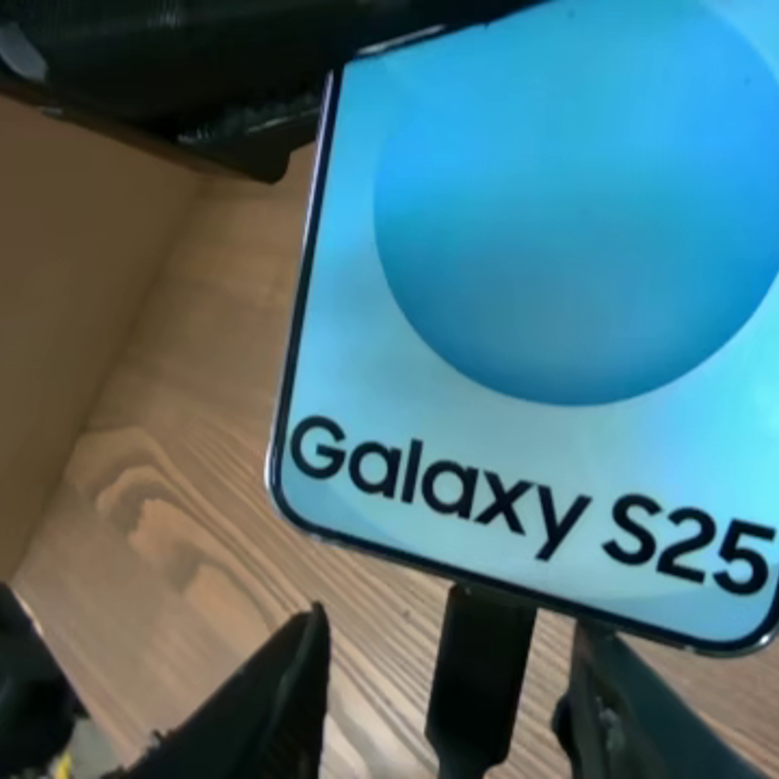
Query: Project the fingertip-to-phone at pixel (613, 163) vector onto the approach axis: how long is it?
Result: Roughly 1.4cm.
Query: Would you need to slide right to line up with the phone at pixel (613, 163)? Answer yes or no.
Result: Yes
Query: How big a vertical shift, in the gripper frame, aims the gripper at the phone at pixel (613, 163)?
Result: Move 6.1cm up.
